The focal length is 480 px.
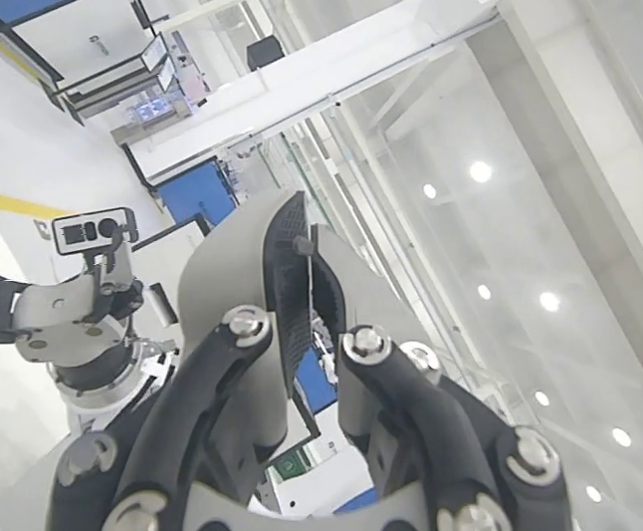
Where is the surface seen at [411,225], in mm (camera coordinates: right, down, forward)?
(1023, -463, 5127)

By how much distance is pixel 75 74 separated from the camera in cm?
334.7

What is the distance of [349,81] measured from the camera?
10.187 ft

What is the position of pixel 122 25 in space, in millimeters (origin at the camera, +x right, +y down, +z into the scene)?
(-1473, -1777, 3129)

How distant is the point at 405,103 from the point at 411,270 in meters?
1.882

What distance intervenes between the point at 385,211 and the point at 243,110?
2417 mm

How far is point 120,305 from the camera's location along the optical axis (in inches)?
13.88

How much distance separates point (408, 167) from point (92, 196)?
125.65 inches

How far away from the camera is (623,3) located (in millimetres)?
2365

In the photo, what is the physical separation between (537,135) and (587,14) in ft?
2.816

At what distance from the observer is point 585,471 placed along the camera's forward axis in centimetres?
463.9

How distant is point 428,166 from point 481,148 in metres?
0.811

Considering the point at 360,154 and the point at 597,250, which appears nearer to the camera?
the point at 597,250

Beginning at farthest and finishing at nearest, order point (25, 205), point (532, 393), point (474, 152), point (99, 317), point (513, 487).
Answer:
point (532, 393), point (474, 152), point (25, 205), point (99, 317), point (513, 487)

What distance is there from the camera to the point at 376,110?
467.3cm

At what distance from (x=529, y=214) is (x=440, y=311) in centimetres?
183.1

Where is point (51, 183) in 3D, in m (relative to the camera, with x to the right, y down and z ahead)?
(-1.476, -0.446, 2.368)

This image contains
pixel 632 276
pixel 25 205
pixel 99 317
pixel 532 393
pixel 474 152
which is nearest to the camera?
pixel 99 317

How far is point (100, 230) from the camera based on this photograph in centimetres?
39.5

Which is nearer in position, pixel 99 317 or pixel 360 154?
pixel 99 317

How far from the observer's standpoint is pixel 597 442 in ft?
14.113

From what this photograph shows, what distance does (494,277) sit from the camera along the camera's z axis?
175.30 inches

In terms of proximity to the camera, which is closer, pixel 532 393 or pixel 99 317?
pixel 99 317
